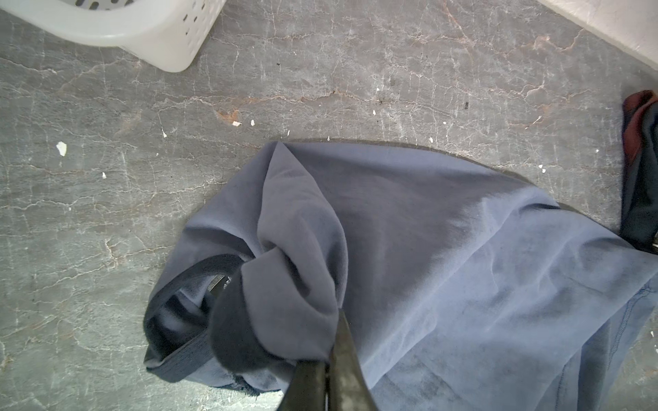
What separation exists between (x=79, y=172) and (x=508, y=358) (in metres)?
0.436

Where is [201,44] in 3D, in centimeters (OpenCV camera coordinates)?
(-11.2, -12.8, 20.3)

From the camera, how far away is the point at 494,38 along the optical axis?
294 mm

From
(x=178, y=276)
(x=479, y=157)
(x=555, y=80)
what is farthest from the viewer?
(x=555, y=80)

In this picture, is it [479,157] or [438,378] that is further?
[479,157]

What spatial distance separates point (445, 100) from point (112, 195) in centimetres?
34.0

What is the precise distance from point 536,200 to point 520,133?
8.6 centimetres

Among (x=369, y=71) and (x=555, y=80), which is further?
(x=555, y=80)

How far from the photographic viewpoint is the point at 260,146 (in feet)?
0.711

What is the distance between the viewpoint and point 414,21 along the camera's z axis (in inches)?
10.49

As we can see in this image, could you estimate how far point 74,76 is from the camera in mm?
186

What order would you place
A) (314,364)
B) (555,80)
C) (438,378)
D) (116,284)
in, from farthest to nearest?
(555,80), (438,378), (116,284), (314,364)

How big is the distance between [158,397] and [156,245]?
0.374 feet

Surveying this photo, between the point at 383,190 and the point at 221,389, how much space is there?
21.7 cm

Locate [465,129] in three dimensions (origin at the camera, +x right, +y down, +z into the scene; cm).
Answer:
(16.3, -7.7, 27.4)

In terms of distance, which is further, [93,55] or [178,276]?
[93,55]

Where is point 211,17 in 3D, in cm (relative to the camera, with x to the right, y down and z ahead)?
(-10.0, -14.5, 19.7)

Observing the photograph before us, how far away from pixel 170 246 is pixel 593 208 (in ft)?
1.687

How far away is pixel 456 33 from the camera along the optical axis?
0.280 m

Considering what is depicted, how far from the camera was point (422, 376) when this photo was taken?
0.231 metres

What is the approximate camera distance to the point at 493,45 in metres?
0.293

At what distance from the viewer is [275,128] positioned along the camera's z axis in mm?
221

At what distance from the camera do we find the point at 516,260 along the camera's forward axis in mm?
251
